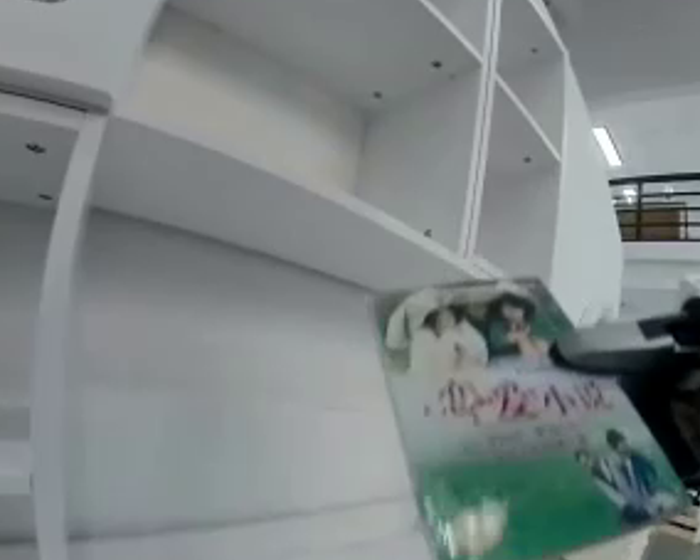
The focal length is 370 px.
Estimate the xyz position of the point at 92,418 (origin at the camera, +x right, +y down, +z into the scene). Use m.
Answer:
(-0.332, 0.153, 0.406)

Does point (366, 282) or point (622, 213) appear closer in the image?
point (366, 282)

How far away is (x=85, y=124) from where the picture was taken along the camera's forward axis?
235 millimetres

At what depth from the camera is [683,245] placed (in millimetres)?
3266

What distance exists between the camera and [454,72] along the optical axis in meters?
0.571

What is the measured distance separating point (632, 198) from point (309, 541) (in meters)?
5.089

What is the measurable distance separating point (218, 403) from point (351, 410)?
0.828 feet

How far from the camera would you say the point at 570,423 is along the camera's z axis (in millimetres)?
173

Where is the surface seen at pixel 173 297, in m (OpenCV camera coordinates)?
(-0.238, 0.015, 0.494)

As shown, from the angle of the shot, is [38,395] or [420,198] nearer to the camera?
[38,395]

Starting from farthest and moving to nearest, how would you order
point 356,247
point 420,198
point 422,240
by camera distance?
point 420,198
point 356,247
point 422,240

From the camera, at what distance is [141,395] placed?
449 mm

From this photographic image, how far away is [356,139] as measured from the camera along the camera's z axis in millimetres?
698

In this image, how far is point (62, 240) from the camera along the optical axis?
22.4 cm

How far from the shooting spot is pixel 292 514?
551mm

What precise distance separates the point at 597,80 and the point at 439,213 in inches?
192.08

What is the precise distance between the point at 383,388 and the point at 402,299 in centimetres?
48.1

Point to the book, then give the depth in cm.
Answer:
(513,425), 17.7 cm
